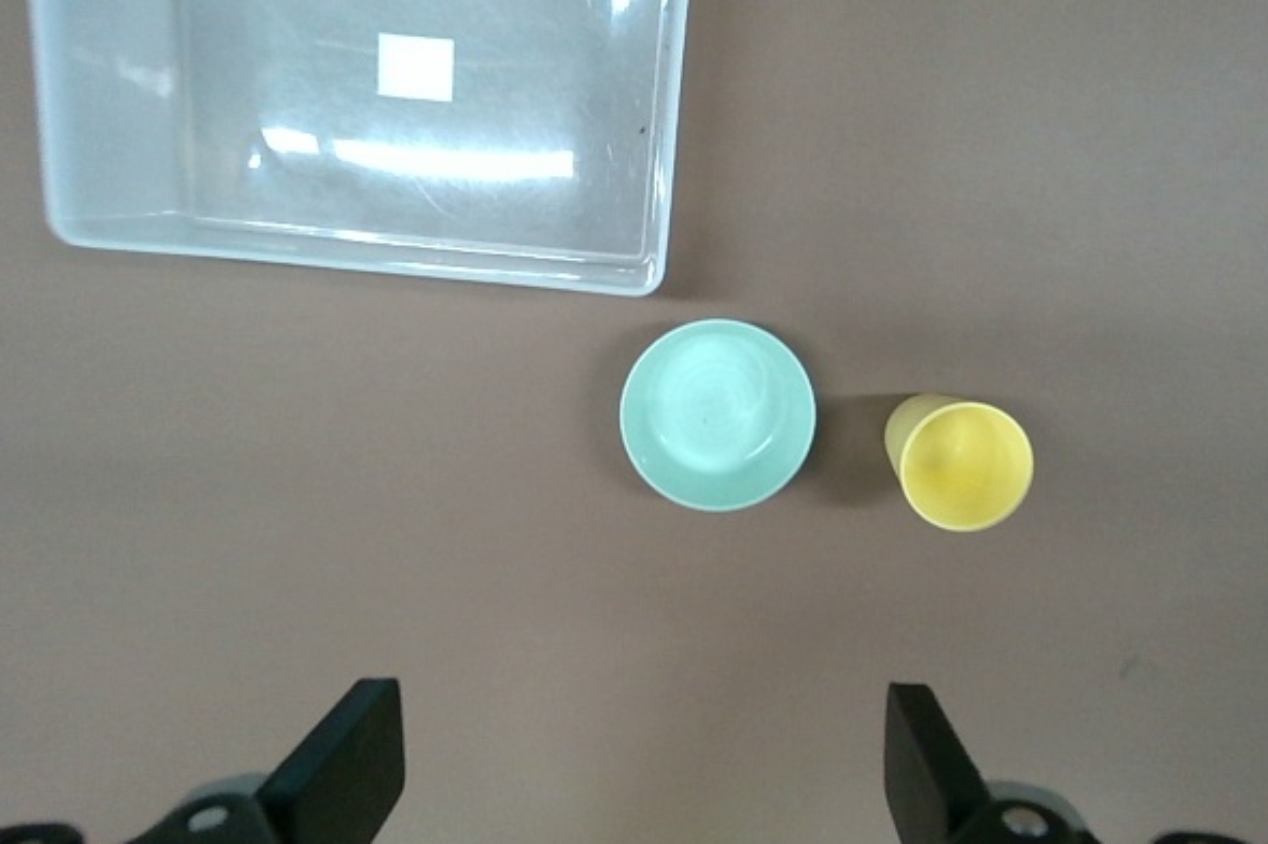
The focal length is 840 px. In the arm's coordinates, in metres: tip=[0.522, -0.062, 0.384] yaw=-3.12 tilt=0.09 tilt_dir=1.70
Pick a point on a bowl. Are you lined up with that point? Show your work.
Bowl: pixel (717, 414)
Going straight down, the gripper lands at: (674, 407)
Offset right in the image ≈ 0.029 m
Offset up in the image ≈ -0.006 m
Image right, in the arm's axes = (cos(yaw), sin(yaw)) = (cos(-3.12), sin(-3.12)) = (-1.000, -0.022)
Image up, in the arm's axes = (-sin(yaw), cos(yaw)) = (0.022, -1.000)
Move = offset right * image right + offset up * image up = 0.029 * (-1.000, -0.022) + (-0.006) * (0.022, -1.000) = (-0.029, 0.005) m
New position = tip + move = (0.522, -0.062) + (-0.029, 0.005) = (0.493, -0.057) m
Length of the move = sqrt((-0.029)^2 + 0.005^2) = 0.029 m
Lined up (within 0.02 m)? 0.029 >= 0.02, so no
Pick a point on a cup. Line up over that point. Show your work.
Cup: pixel (963, 461)
Going straight down, the gripper lands at: (674, 407)
Offset right in the image ≈ 0.187 m
Offset up in the image ≈ -0.037 m
Image right, in the arm's axes = (cos(yaw), sin(yaw)) = (cos(-3.12), sin(-3.12)) = (-1.000, -0.022)
Image up, in the arm's axes = (-sin(yaw), cos(yaw)) = (0.022, -1.000)
Move = offset right * image right + offset up * image up = 0.187 * (-1.000, -0.022) + (-0.037) * (0.022, -1.000) = (-0.188, 0.033) m
New position = tip + move = (0.522, -0.062) + (-0.188, 0.033) = (0.334, -0.029) m
Length of the move = sqrt((-0.188)^2 + 0.033^2) = 0.191 m
Lined up already (within 0.02 m)? 0.191 >= 0.02, so no
